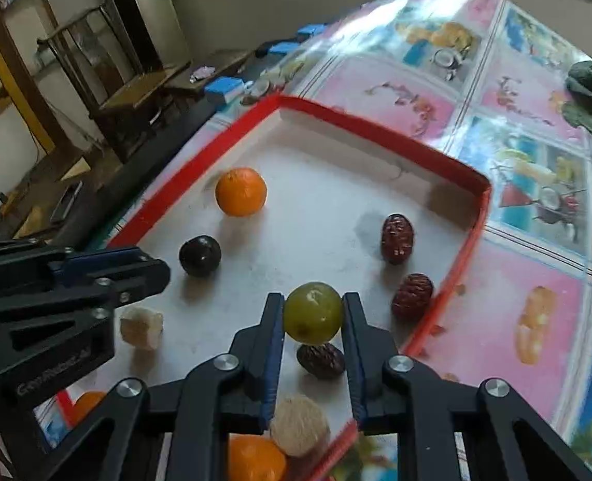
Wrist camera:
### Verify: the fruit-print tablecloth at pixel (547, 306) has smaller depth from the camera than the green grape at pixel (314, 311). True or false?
false

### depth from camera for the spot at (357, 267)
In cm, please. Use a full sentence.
The depth of the spot at (357, 267) is 19.7 cm.

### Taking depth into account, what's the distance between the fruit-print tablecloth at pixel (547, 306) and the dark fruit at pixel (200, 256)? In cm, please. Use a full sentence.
The fruit-print tablecloth at pixel (547, 306) and the dark fruit at pixel (200, 256) are 22.8 cm apart.

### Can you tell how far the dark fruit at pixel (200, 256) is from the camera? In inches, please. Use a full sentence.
The range from the camera to the dark fruit at pixel (200, 256) is 7.9 in.

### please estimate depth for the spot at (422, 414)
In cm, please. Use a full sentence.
The depth of the spot at (422, 414) is 5.8 cm.

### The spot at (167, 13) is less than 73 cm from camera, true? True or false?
false

